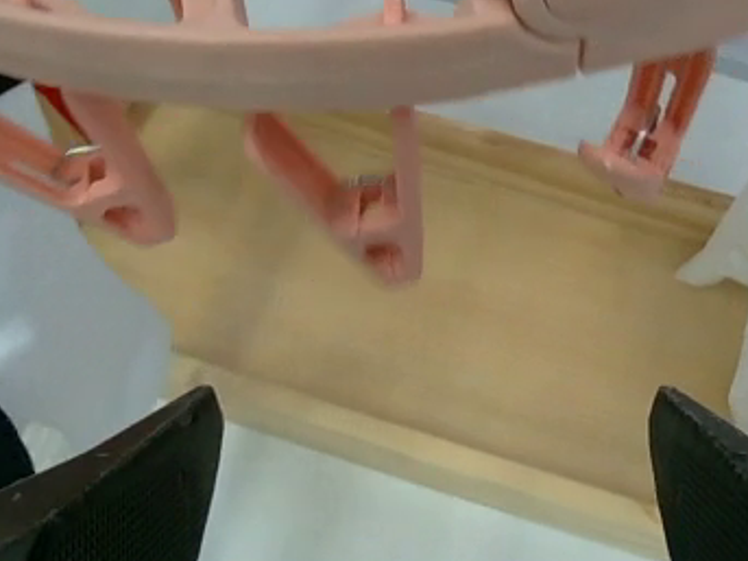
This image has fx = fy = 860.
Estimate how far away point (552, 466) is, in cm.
52.8
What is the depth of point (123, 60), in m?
0.149
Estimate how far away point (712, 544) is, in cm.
11.6
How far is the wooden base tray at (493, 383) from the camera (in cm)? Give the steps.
Physical span ≈ 23.8 cm
Opposite edges: (366, 464), (468, 127)
Apparent span = √((468 − 366)² + (464 − 127)²) = 352 px
Depth = focal length × physical span ÷ apparent span = 860 × 23.8 ÷ 352 = 58.1 cm
